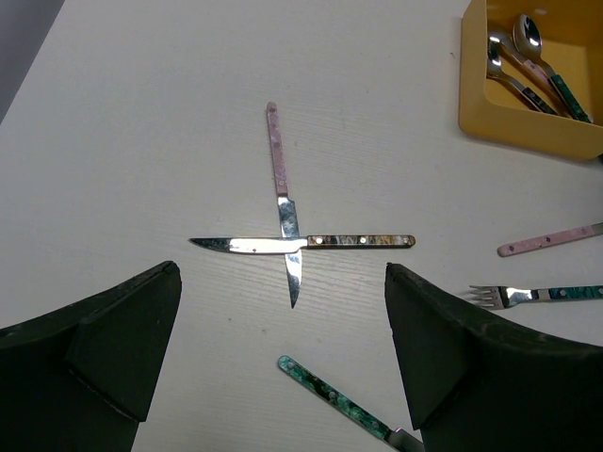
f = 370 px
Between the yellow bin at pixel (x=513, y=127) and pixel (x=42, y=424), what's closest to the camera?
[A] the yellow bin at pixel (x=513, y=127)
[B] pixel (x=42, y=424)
[B] pixel (x=42, y=424)
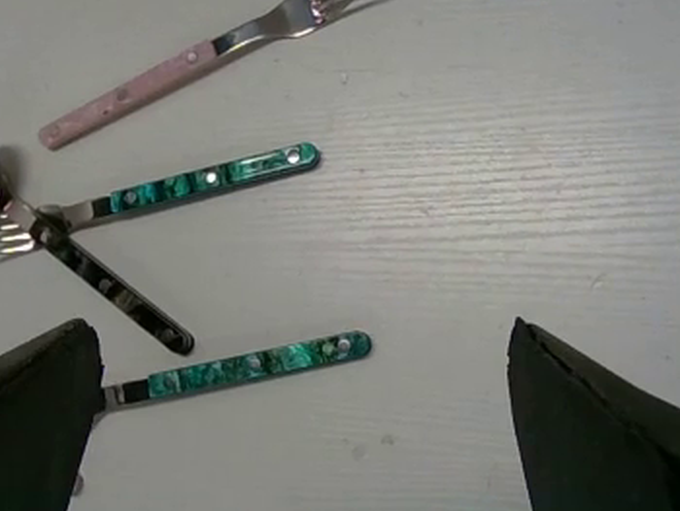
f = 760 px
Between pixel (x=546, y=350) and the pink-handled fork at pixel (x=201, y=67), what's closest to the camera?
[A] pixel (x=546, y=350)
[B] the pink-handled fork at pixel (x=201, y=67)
[A] pixel (x=546, y=350)
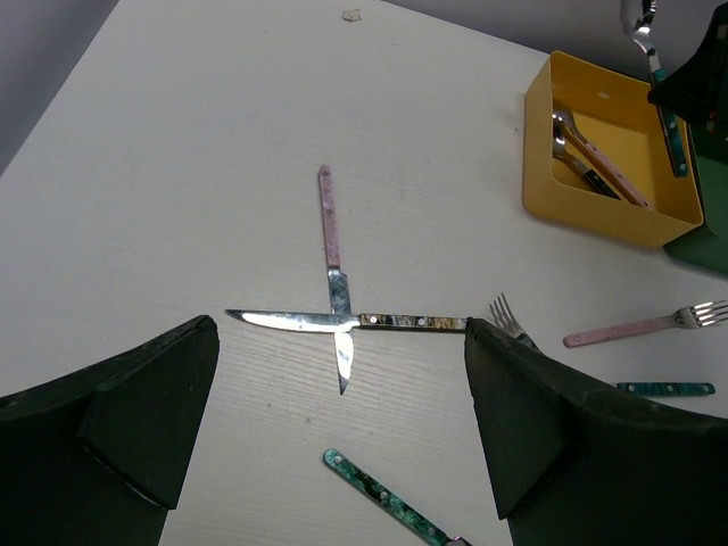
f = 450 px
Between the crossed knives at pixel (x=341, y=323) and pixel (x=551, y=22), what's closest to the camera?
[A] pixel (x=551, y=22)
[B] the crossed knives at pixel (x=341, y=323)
[B] the crossed knives at pixel (x=341, y=323)
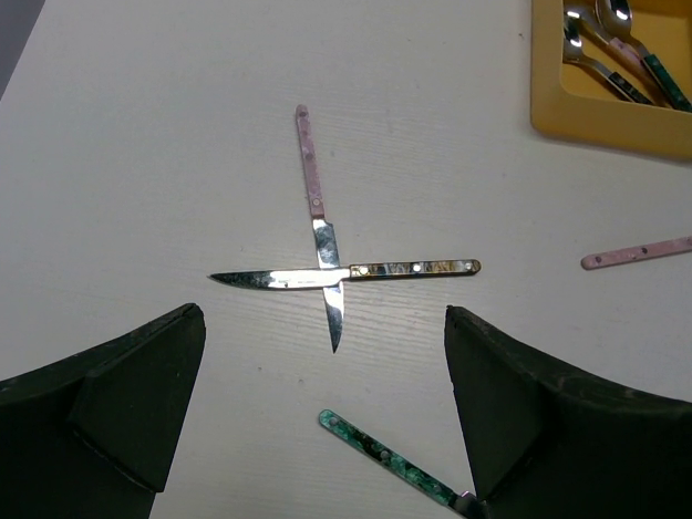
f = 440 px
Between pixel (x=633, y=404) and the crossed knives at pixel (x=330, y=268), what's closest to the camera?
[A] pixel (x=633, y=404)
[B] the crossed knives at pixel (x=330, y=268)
[A] pixel (x=633, y=404)
